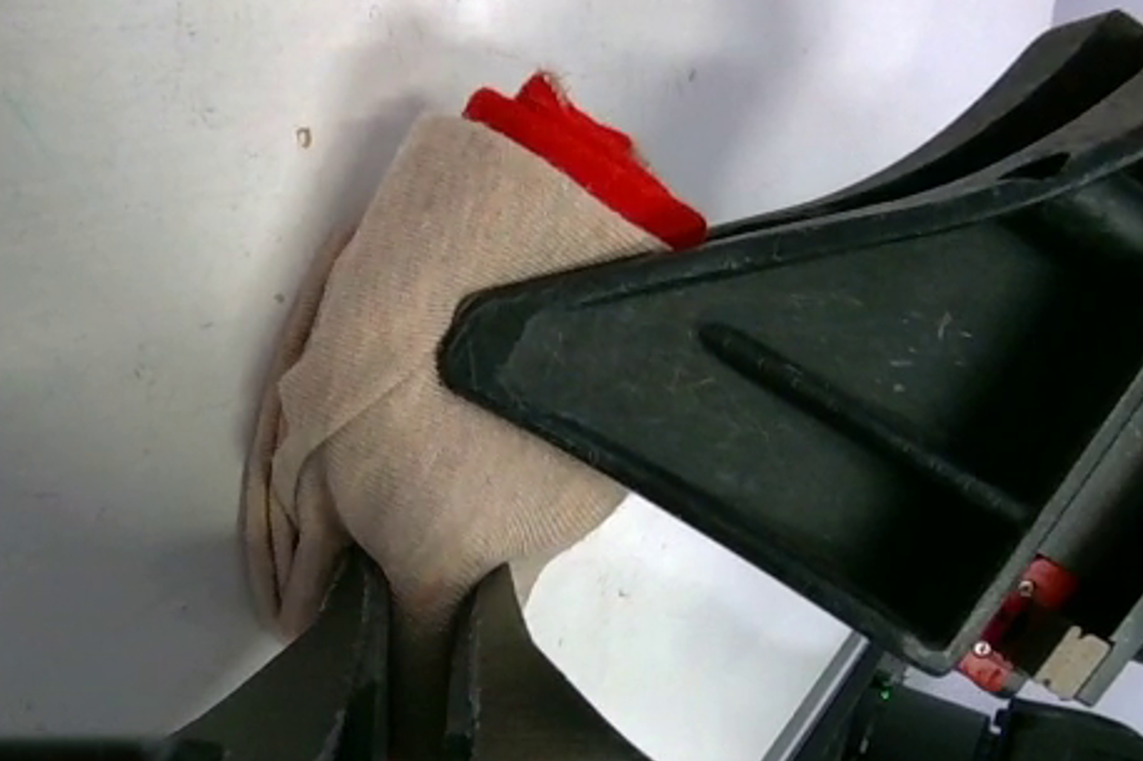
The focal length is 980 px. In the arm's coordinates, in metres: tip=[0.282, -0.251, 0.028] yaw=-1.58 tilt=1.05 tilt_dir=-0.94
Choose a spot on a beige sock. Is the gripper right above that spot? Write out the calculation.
Beige sock: pixel (373, 457)
Where the gripper would land: (439, 574)
Error right in the image ≈ -0.014 m
Error up in the image ≈ 0.023 m
Image right, in the arm's axes = (cos(yaw), sin(yaw)) = (cos(-1.58), sin(-1.58)) = (-0.009, -1.000)
Image up, in the arm's axes = (-sin(yaw), cos(yaw)) = (1.000, -0.009)
Move = error right × image right + error up × image up = -0.014 × (-0.009, -1.000) + 0.023 × (1.000, -0.009) = (0.023, 0.014) m
Target = tip + move = (0.282, -0.251) + (0.023, 0.014) = (0.305, -0.237) m
Distance to move = √(0.023² + 0.014²) = 0.027 m
Lined up (within 0.02 m)? 0.027 ≥ 0.02, so no
